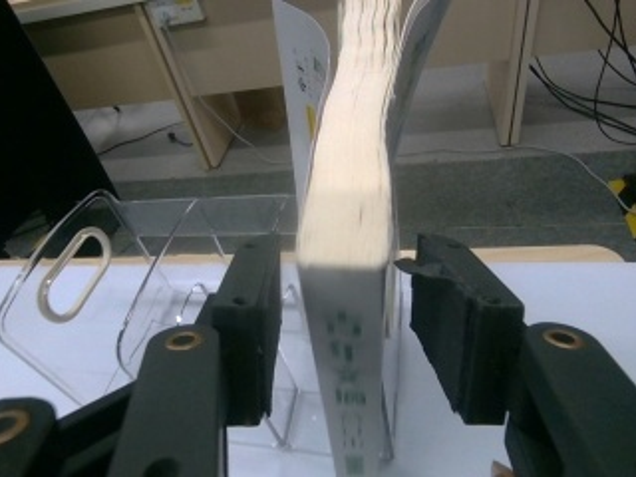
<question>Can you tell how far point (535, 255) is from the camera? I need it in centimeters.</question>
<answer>About 41.9 centimeters.</answer>
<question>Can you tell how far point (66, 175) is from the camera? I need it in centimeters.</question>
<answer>About 154.5 centimeters.</answer>
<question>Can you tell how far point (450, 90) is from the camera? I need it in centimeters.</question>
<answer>About 200.7 centimeters.</answer>
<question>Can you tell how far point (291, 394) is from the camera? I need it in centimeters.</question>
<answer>About 34.2 centimeters.</answer>
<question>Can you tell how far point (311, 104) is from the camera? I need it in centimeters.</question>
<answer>About 22.3 centimeters.</answer>
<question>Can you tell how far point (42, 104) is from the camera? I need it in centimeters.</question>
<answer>About 138.6 centimeters.</answer>
